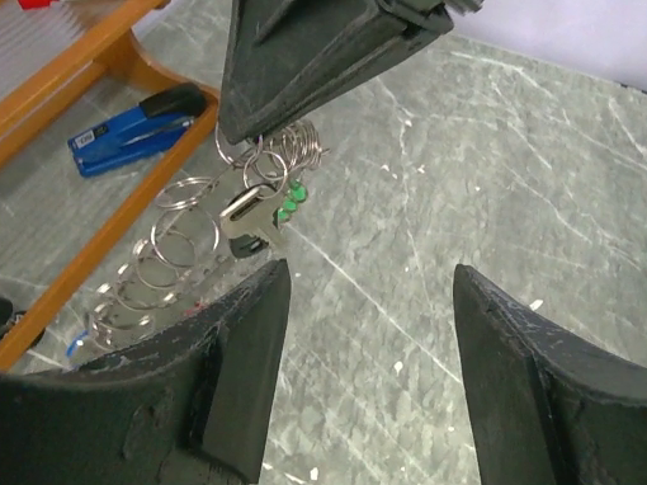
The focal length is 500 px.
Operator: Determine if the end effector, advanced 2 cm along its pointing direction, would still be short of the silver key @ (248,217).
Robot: yes
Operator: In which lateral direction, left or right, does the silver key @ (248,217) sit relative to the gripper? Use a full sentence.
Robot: Horizontally, the silver key @ (248,217) is offset from the gripper to the left.
